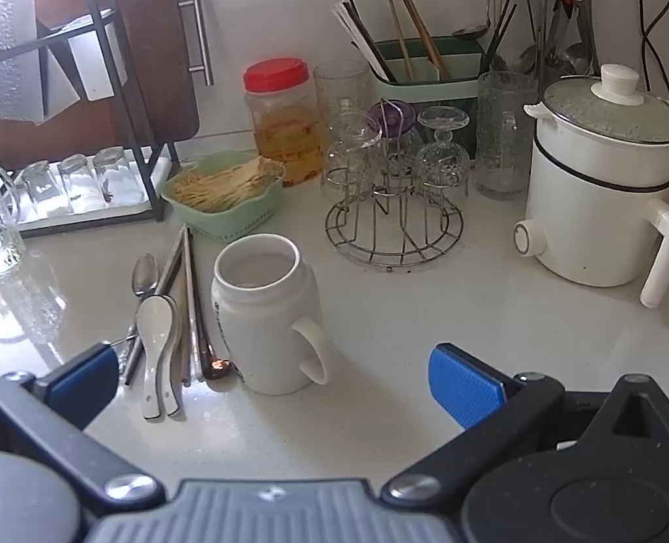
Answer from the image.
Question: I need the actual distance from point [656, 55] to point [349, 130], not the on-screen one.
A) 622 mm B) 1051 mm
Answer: A

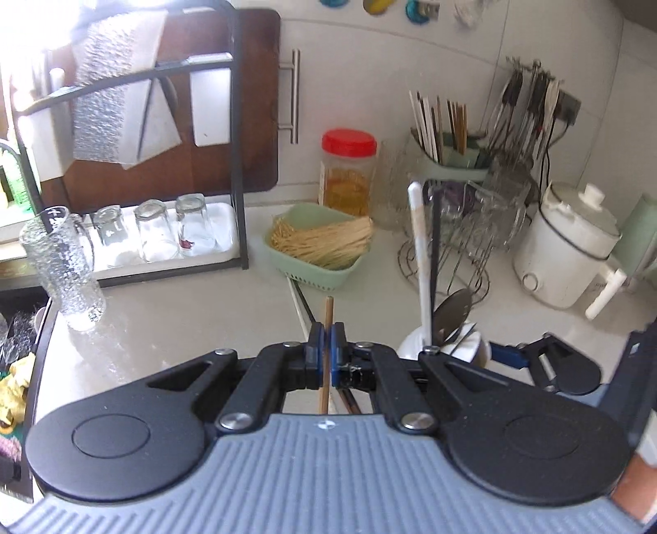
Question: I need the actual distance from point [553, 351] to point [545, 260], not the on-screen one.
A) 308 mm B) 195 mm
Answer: A

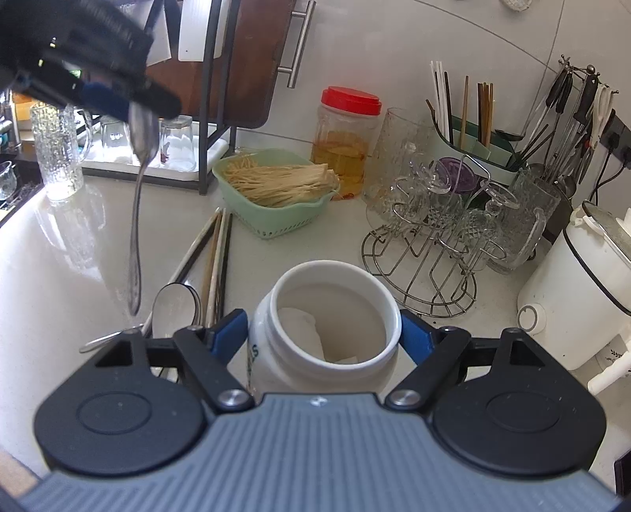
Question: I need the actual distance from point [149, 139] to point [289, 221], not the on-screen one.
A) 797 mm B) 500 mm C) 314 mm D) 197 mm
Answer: D

